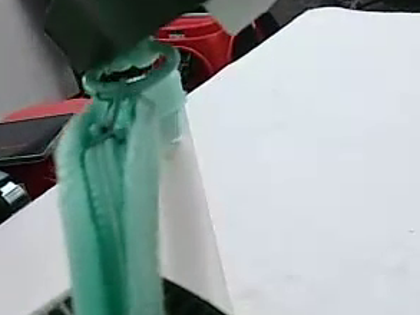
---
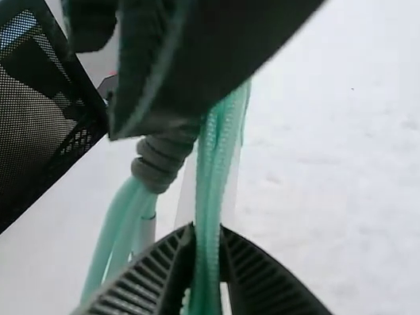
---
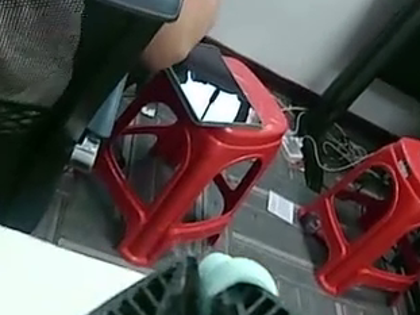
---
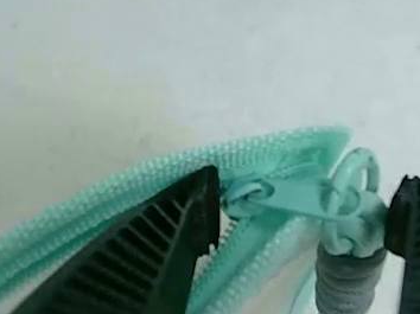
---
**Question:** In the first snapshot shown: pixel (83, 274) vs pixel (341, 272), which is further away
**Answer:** pixel (341, 272)

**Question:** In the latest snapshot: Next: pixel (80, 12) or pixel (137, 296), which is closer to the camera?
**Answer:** pixel (137, 296)

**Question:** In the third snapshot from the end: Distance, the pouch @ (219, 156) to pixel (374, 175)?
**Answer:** ~20.6 cm

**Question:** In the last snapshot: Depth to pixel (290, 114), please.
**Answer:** ~30.8 cm

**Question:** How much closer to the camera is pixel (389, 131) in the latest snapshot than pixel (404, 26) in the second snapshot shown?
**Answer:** 9.1 cm

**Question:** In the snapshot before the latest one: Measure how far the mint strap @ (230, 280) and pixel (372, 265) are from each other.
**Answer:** ~213.3 cm

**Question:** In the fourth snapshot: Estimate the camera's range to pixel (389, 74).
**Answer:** ~30.9 cm

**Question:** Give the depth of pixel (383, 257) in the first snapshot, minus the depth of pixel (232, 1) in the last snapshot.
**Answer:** 6.8 cm

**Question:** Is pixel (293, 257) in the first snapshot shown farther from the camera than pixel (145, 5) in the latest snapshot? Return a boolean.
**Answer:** true

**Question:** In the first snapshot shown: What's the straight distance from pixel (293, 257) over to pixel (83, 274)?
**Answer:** ~31.5 cm

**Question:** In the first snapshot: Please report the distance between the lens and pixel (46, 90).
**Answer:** ~255.9 cm

